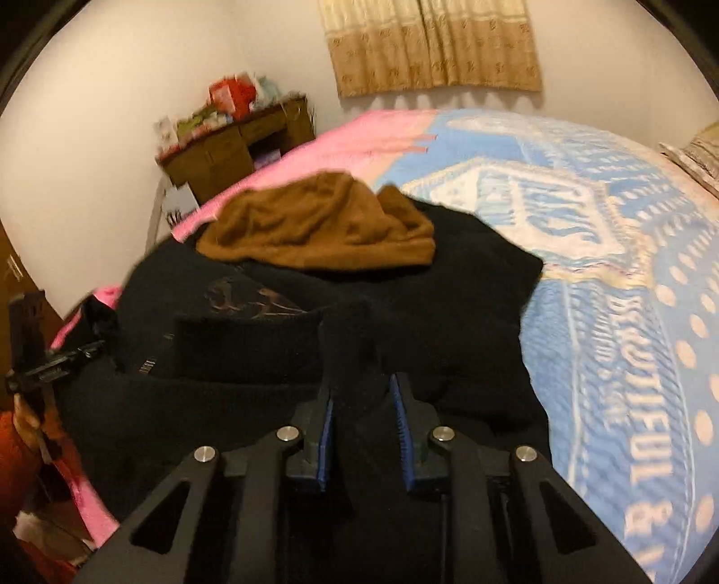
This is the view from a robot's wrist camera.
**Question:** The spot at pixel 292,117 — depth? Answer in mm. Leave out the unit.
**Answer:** 1600

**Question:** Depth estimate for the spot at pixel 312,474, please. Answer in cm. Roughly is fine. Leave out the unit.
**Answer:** 6

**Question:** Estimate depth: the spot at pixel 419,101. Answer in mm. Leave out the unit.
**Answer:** 1412

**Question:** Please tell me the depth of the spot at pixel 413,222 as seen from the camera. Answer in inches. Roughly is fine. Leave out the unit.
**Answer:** 10

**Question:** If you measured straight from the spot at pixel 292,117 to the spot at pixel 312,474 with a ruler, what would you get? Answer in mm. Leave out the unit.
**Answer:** 2153

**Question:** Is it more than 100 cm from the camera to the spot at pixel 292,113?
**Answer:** Yes

